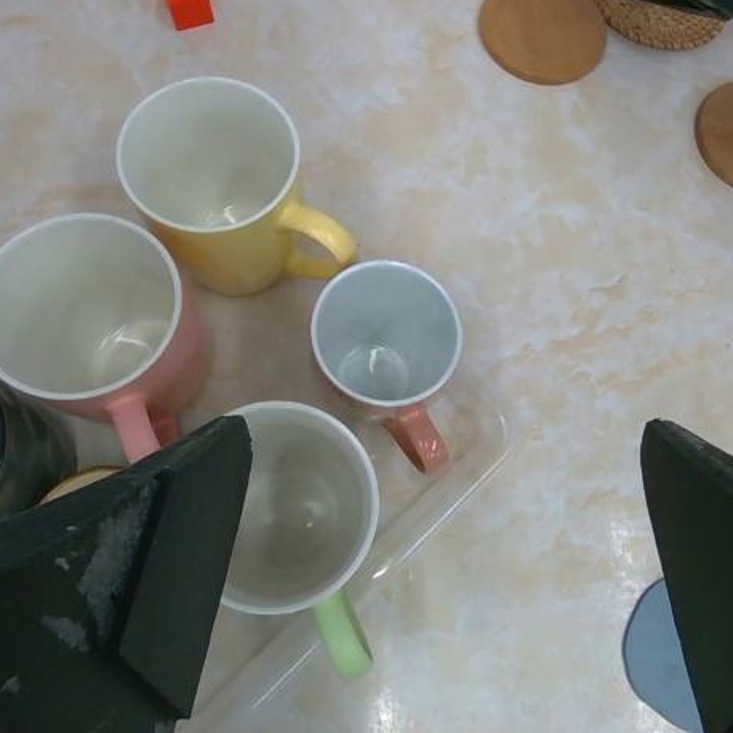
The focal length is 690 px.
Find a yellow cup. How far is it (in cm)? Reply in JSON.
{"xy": [210, 148], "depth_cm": 35.7}
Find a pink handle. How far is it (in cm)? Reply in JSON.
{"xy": [416, 436], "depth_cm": 31.7}
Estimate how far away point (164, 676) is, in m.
0.105
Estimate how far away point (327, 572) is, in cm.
29.0
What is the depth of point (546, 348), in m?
0.413
